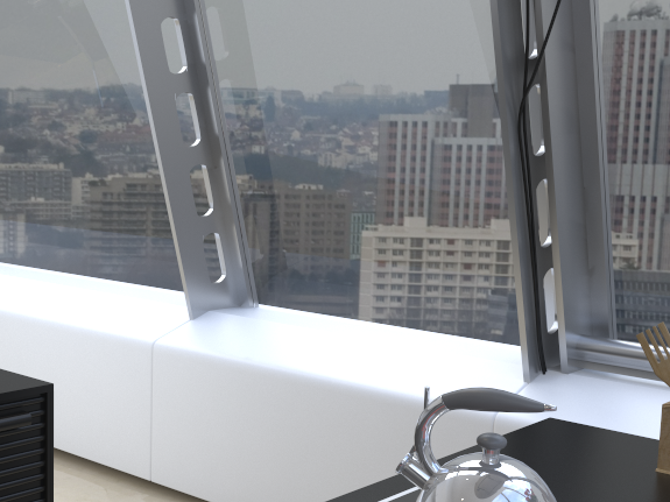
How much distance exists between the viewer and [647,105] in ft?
10.2

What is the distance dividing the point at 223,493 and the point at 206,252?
1.12 metres

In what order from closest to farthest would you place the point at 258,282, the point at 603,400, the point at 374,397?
the point at 603,400 < the point at 374,397 < the point at 258,282

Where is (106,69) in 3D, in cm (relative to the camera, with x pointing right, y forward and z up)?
(-101, 452, 80)

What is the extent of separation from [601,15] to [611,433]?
1442 mm

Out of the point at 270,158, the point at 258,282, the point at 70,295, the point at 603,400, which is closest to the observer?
the point at 603,400

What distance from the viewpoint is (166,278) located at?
4.77 m

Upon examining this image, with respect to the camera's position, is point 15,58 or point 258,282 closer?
point 258,282

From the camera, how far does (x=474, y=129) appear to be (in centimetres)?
349

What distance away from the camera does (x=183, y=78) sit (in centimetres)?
409

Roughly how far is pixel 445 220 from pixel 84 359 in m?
1.72

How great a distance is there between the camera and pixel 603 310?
339 centimetres

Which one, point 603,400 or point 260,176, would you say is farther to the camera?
point 260,176

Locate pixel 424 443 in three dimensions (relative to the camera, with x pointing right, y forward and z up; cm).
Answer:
(13, 151, -28)

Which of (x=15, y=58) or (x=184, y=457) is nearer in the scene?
(x=184, y=457)

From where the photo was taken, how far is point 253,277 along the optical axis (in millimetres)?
4395

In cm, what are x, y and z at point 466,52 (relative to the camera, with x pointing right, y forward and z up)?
(42, 341, 64)

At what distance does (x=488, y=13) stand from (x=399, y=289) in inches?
43.5

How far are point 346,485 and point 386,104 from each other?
1.33 metres

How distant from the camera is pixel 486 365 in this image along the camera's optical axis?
137 inches

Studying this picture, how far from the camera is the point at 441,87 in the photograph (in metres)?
3.51

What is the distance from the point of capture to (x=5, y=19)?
4.85 m

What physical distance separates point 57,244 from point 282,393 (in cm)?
204
